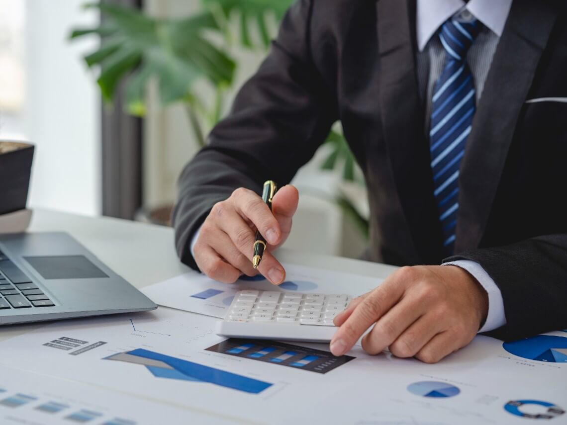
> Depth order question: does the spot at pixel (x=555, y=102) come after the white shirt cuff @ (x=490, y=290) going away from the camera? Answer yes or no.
yes
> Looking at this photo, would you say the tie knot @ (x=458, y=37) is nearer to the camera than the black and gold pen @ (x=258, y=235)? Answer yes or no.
no
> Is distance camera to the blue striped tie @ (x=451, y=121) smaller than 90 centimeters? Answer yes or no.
no
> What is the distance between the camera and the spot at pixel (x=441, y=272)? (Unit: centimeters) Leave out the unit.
121.5
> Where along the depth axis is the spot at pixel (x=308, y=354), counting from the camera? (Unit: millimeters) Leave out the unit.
1153
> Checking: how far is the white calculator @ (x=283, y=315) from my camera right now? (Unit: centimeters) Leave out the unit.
120.7
